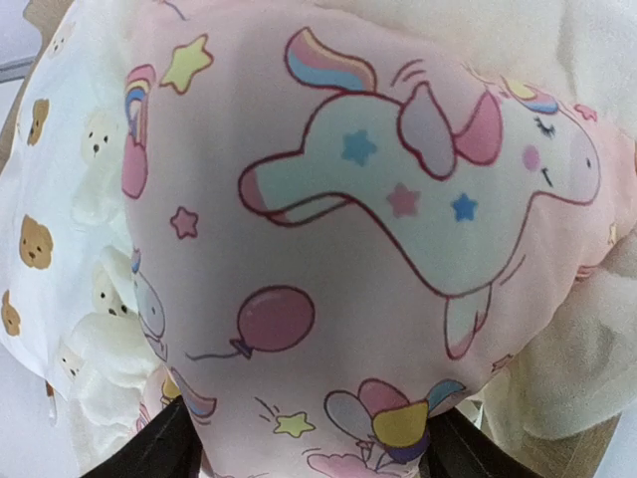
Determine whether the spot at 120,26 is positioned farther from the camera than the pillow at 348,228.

Yes.

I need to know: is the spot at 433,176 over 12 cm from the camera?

No.

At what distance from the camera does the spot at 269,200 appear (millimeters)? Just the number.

63

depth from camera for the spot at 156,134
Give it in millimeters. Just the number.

62

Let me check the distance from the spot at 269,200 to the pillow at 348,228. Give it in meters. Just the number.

0.016

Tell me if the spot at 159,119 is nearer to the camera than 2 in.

No.

